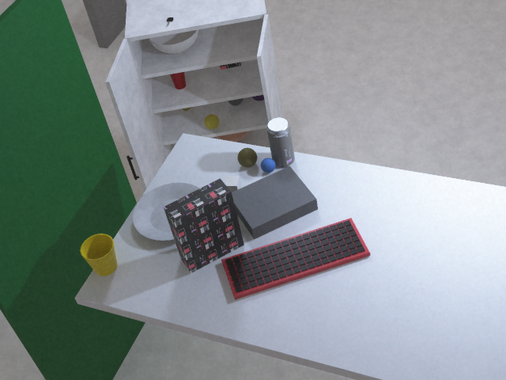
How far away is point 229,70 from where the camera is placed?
3174 millimetres

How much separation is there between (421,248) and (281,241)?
1.165ft

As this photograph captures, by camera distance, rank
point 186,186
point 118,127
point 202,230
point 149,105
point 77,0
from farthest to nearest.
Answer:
1. point 77,0
2. point 118,127
3. point 149,105
4. point 186,186
5. point 202,230

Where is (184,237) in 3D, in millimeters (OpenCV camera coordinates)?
(-168, 118, 1905)

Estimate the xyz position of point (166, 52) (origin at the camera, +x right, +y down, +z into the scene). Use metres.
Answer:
(-0.334, -0.529, 2.982)

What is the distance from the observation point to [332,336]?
179.8 cm

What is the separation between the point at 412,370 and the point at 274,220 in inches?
21.38

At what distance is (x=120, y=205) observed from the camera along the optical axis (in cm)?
268.9

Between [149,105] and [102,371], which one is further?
[149,105]

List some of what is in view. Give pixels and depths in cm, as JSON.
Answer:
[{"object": "cube", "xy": [232, 183], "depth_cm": 214.6}, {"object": "jar", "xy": [281, 142], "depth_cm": 214.3}]

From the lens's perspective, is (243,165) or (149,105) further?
(149,105)

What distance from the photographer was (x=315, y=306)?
1864 mm

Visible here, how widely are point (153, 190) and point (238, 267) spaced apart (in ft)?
1.294

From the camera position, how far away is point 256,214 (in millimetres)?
2046

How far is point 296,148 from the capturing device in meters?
3.579

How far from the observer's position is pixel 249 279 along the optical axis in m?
1.930

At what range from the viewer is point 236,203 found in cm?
208.6

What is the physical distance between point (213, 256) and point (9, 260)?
2.021 ft
